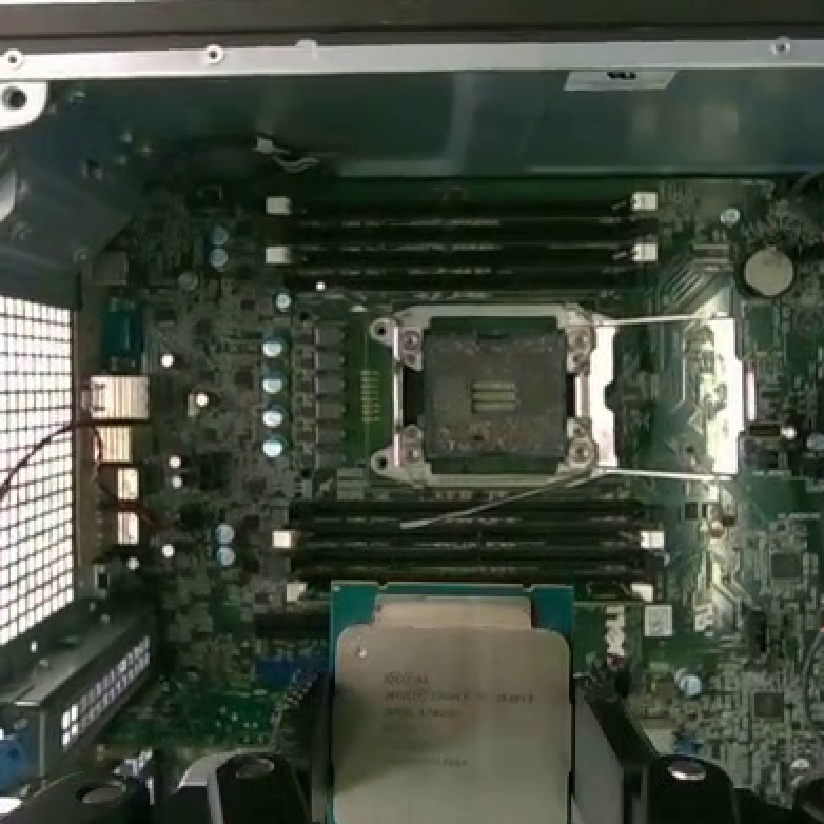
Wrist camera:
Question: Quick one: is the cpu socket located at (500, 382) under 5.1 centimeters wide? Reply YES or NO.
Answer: NO.

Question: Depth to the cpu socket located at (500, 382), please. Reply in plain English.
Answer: Looking through the camera, the cpu socket located at (500, 382) is about 35.0 centimeters away.

